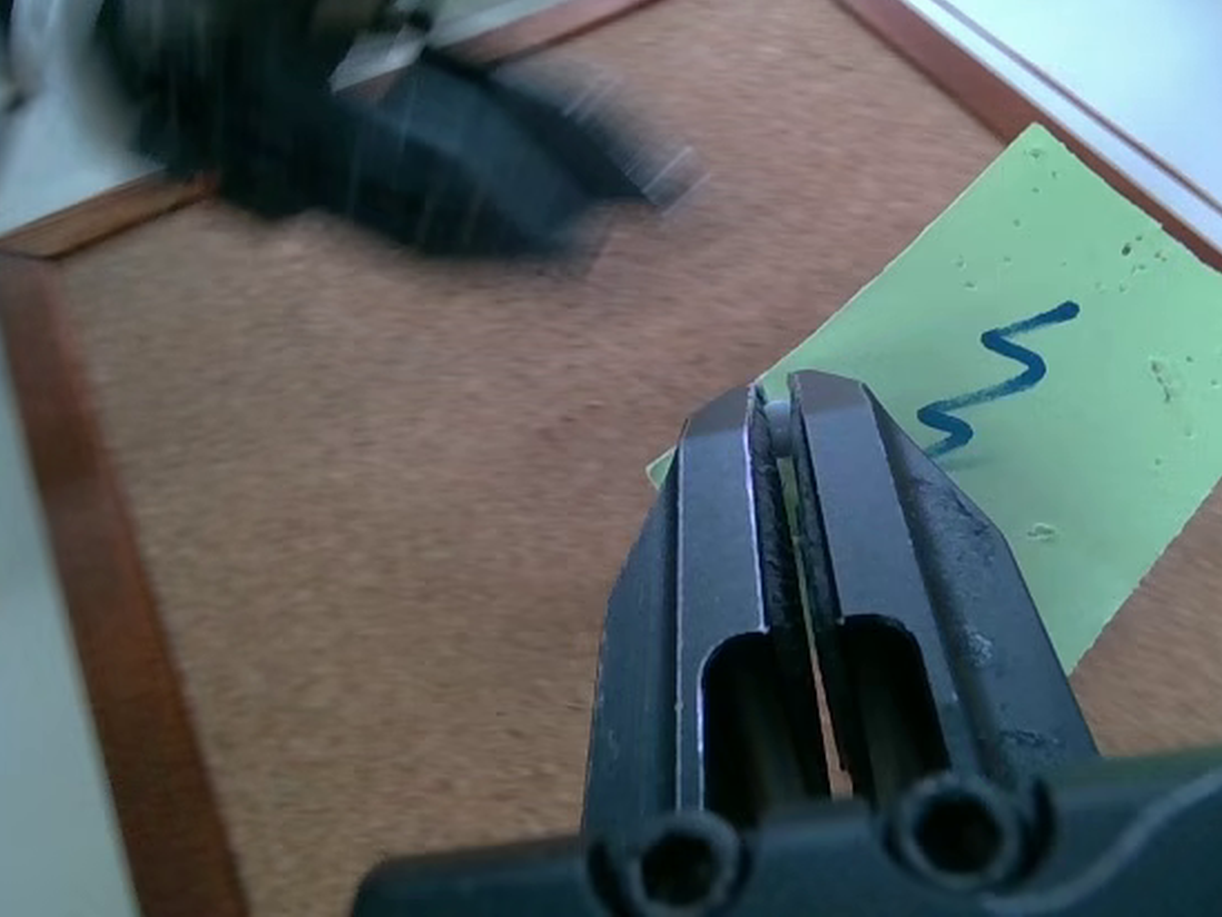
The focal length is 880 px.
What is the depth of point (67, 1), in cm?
14.5
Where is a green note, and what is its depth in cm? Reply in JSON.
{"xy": [1069, 406], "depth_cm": 11.3}
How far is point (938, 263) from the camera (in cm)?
13.1
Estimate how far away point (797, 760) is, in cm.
6.1
